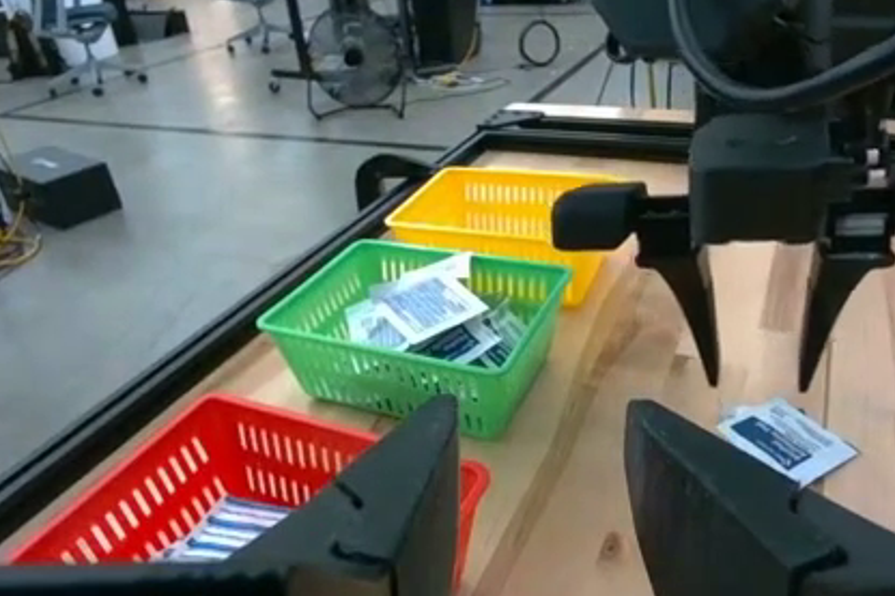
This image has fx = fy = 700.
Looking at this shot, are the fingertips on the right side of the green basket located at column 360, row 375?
yes
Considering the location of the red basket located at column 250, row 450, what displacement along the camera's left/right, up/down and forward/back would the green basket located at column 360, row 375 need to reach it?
left: 1.8 inches, down: 1.2 inches, back: 1.8 inches
